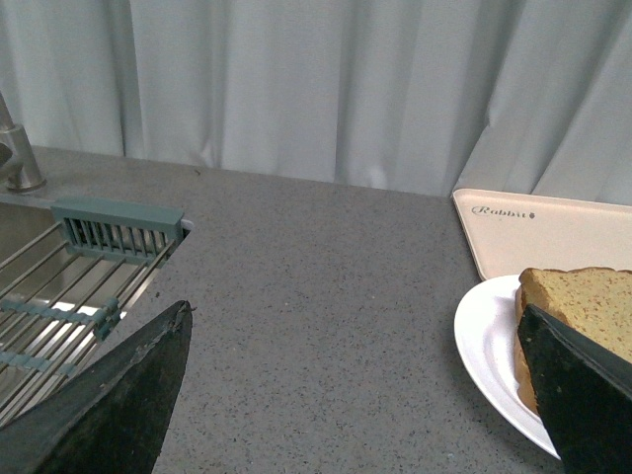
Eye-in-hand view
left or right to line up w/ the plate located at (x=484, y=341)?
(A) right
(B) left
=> (A) right
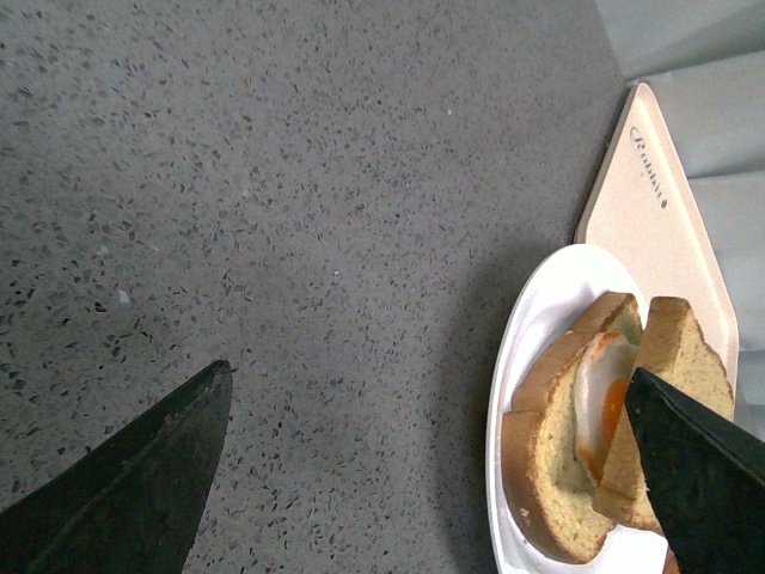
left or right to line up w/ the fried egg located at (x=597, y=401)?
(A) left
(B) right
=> (B) right
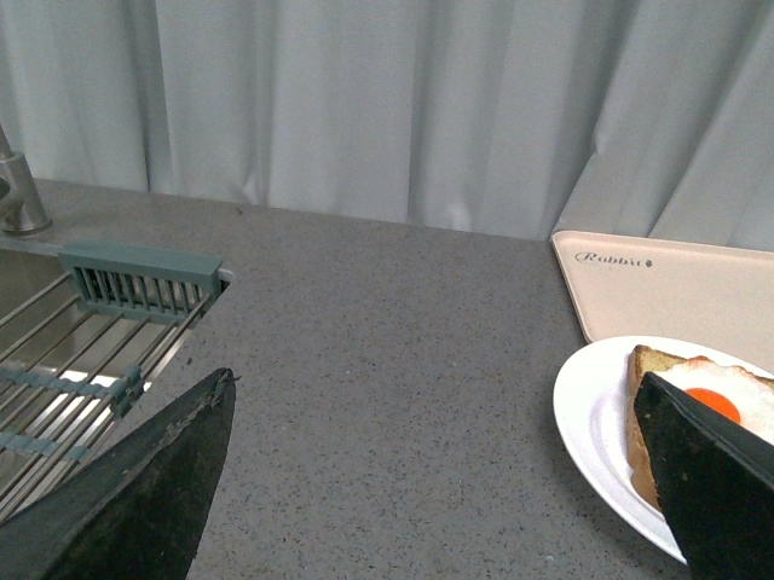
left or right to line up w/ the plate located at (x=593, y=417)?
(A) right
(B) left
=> (A) right
